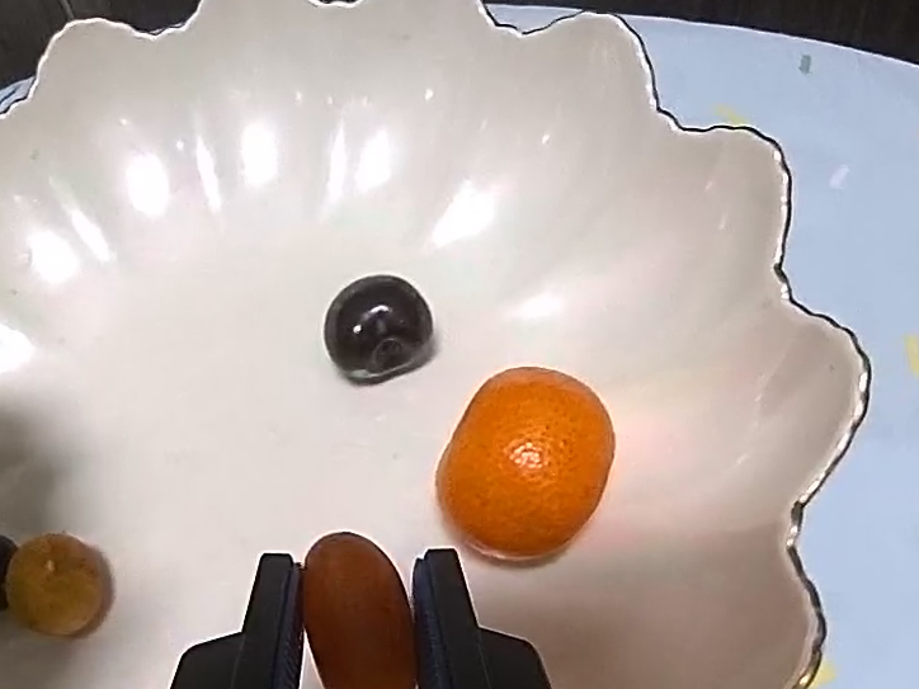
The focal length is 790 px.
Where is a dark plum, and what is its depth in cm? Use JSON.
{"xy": [378, 329], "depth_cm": 20.7}
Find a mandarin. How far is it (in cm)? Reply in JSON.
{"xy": [528, 462], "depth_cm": 16.3}
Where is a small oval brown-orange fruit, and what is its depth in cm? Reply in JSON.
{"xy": [363, 627], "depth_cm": 11.1}
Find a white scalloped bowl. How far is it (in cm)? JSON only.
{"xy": [217, 157], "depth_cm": 25.9}
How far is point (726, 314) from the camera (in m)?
0.175
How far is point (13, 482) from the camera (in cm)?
22.3
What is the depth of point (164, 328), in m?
0.247
